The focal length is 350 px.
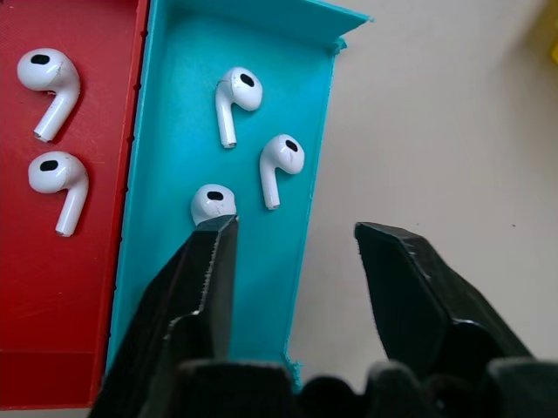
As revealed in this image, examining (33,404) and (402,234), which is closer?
(402,234)

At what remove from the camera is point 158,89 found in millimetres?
130

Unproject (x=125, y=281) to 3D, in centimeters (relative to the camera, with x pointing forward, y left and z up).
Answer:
(11.5, 5.0, -2.5)

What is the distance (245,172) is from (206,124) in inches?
1.00

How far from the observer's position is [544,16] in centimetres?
18.0

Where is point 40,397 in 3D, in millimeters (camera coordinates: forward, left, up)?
(112, 77, -63)

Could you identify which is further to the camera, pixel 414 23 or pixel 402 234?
pixel 414 23

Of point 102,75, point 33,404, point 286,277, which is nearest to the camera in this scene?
point 33,404

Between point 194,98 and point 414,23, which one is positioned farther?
point 414,23

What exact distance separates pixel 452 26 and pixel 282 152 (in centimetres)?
11.0

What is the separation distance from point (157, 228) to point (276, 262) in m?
0.053

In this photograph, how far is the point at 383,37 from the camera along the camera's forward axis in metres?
0.159

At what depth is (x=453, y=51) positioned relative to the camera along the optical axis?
169 mm

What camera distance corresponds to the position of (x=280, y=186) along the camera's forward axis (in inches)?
5.96

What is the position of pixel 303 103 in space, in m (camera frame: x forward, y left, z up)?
(0.151, -0.013, 0.045)

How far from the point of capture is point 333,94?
15.6cm

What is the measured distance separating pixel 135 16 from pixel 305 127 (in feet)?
0.259

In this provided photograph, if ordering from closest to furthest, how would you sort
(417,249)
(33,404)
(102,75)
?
(417,249) < (33,404) < (102,75)

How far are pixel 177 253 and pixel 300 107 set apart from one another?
0.097 metres

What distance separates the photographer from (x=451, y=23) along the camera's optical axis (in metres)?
0.167

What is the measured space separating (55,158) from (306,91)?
10.1cm

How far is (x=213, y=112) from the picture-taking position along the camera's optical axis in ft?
0.465

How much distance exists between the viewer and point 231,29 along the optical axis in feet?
0.457
